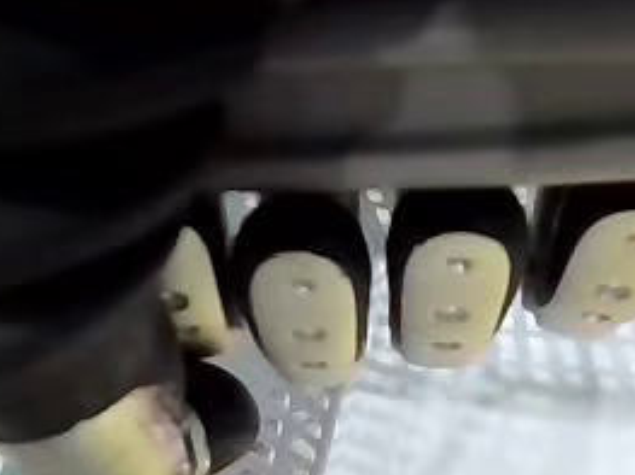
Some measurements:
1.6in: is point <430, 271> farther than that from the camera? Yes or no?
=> yes
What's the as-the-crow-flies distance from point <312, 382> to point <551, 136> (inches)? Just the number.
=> 2.2
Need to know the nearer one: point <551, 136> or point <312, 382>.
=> point <551, 136>
